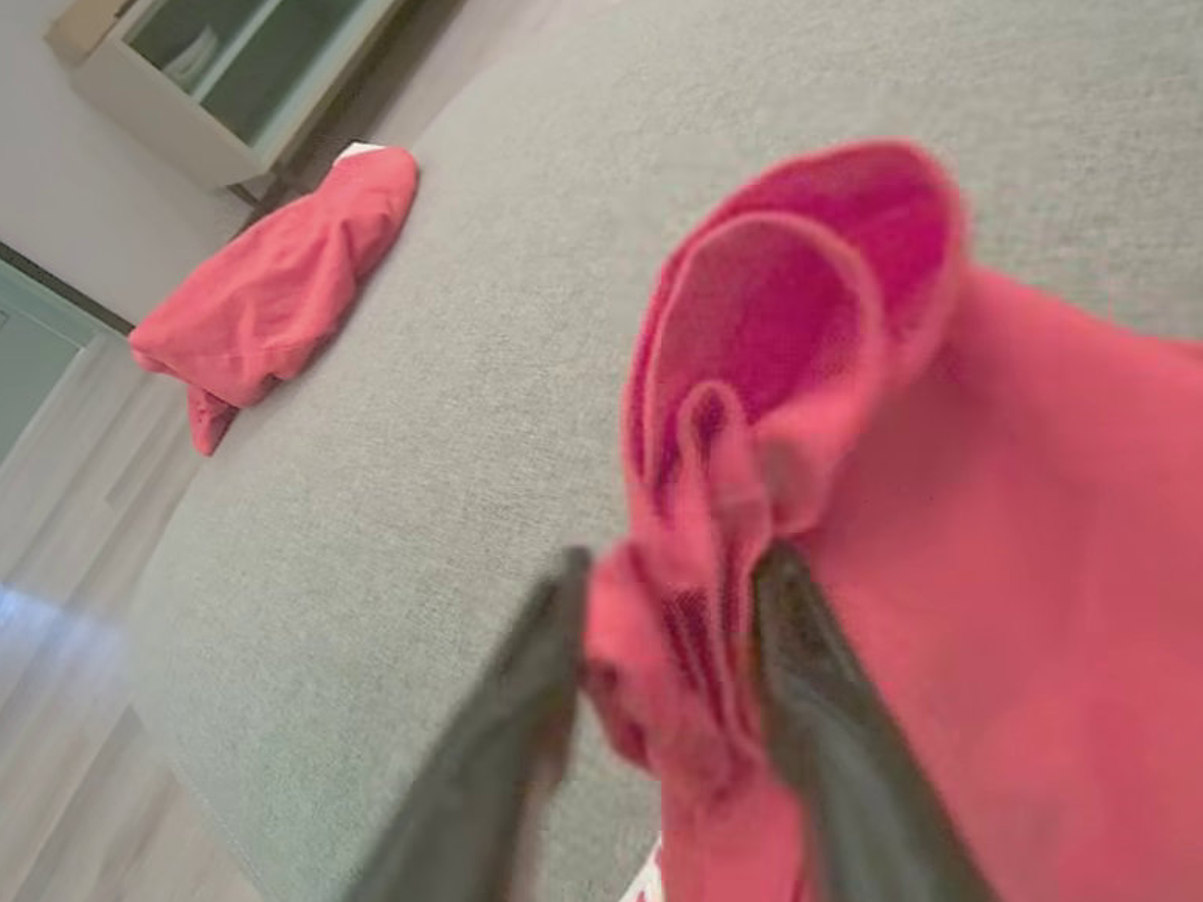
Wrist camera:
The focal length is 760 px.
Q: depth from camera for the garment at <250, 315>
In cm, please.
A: 40 centimetres
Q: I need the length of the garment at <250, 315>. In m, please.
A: 0.18 metres
